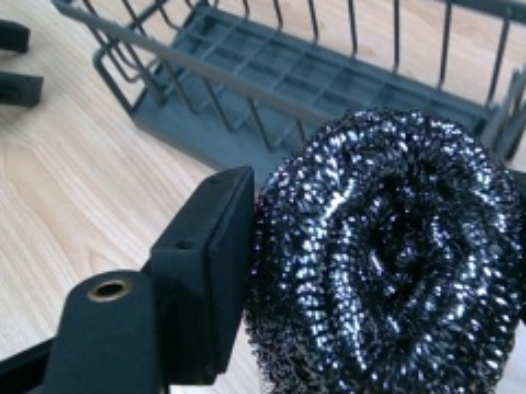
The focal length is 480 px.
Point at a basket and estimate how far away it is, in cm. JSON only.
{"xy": [264, 33], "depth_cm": 30.1}
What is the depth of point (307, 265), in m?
0.080
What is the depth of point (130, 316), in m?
0.062
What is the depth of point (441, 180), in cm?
8.8
